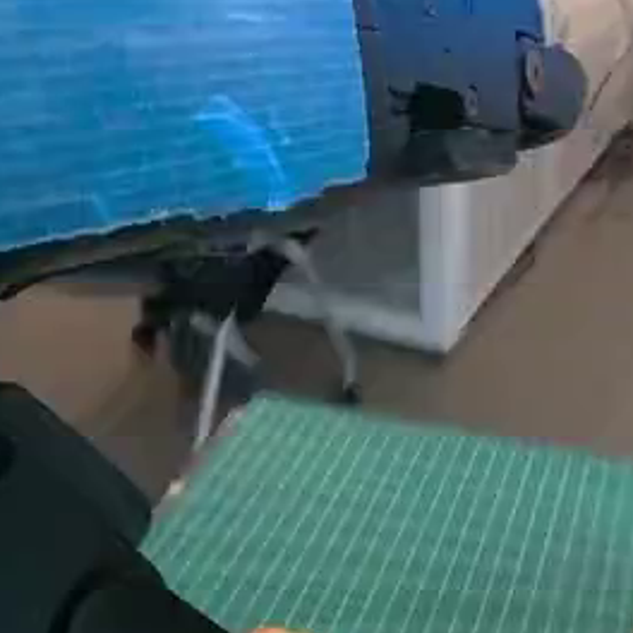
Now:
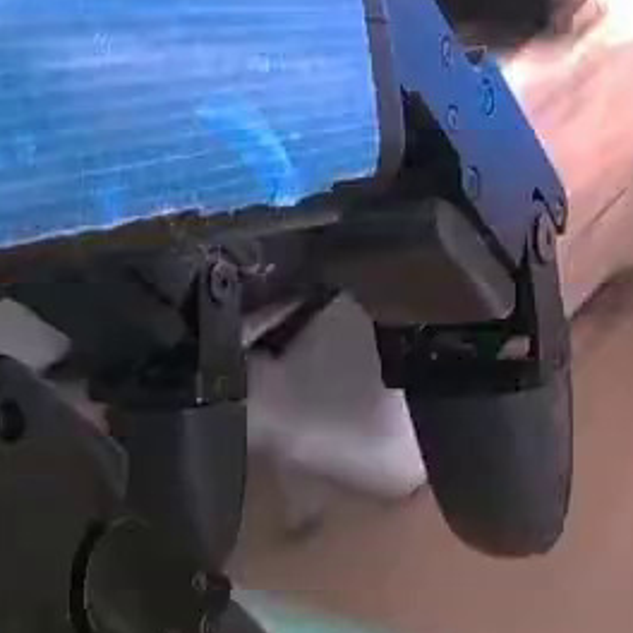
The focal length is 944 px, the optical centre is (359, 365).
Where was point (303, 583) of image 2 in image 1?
hidden
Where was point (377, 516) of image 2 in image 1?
[422, 371]
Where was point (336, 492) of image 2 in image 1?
[381, 351]
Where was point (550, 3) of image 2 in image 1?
out of view
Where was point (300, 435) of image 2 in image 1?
[342, 300]
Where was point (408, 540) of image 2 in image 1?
[452, 390]
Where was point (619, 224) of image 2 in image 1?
out of view
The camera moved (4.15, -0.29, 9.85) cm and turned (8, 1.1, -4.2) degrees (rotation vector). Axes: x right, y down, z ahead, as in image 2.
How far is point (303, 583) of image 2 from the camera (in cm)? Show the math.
In image 1: hidden, so can't triangulate
Estimated depth ≈ 149.6 cm
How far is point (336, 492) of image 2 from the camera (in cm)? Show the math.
In image 1: (381, 351)
Lens distortion: small
Without the rotation = (381, 351) rotated by (-8, -1.1, 4.2) degrees = (359, 484)
Disparity in x = 359 − 336 = 23 px
Pixels from centre = 359 − 359 = 0 px
Depth = (focal length × move right − pixels from centre × move ahead) ÷ disparity = (944 × 4.15 − 0 × 9.85) ÷ 23 = (3917.6 − 0) ÷ 23 = 3917.6 ÷ 23 = 170.3 cm
